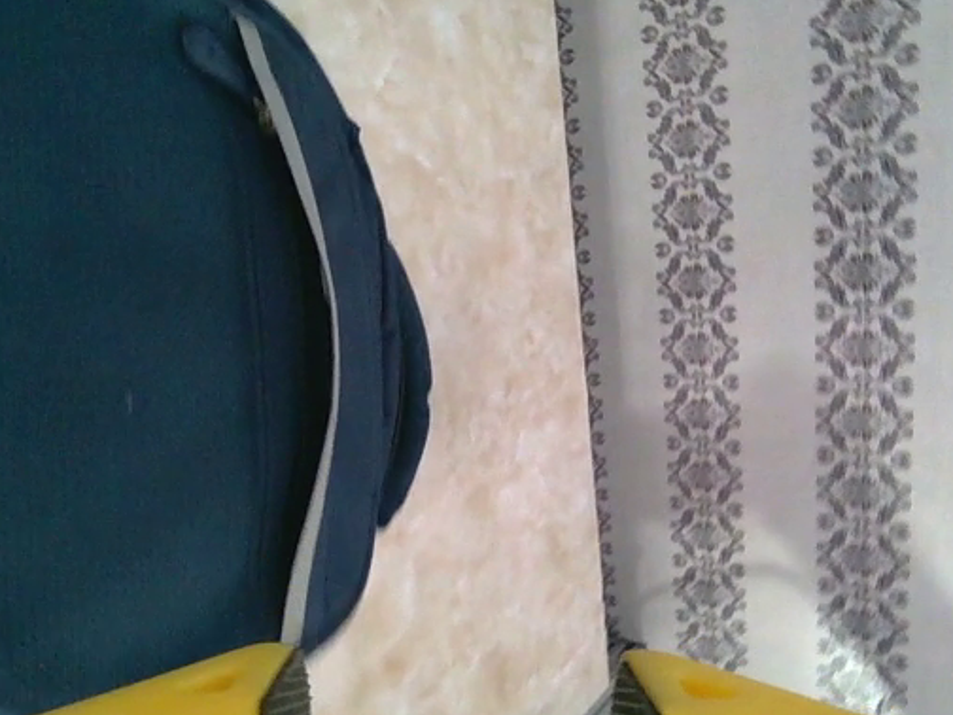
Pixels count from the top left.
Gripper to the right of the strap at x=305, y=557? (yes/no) Yes
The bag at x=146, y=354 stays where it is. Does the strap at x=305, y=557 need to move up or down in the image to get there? Up
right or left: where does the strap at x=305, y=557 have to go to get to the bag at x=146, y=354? Left
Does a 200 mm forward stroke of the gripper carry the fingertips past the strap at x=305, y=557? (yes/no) Yes
